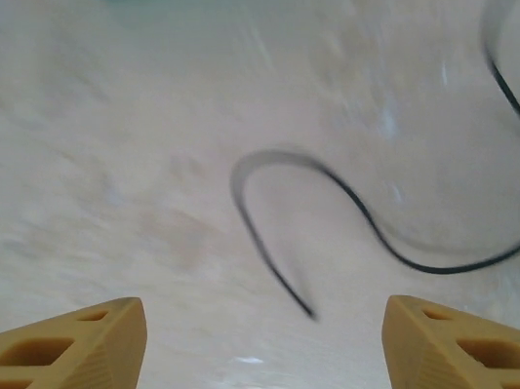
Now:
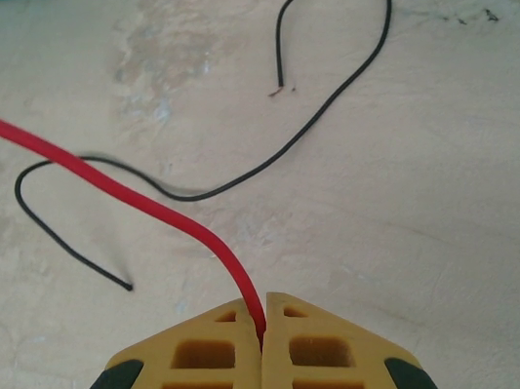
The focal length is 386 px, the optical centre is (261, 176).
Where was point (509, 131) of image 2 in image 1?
out of view
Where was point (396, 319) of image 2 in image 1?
out of view
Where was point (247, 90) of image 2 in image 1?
[504, 109]
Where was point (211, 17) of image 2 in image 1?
[447, 12]
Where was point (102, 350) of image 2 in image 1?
[325, 388]
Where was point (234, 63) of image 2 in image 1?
[484, 74]
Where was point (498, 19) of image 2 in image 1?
out of view
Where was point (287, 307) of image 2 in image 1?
on the gripper
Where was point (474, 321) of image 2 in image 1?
out of view
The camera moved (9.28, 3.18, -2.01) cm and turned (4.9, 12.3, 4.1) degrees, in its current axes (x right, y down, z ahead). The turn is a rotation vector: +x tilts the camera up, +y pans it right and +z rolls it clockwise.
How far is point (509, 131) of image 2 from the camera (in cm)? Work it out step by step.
Same point in image 1: out of view, so can't triangulate
Depth ≈ 20.5 cm
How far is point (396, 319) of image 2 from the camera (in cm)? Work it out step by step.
Same point in image 1: out of view, so can't triangulate
Depth ≈ 19.0 cm
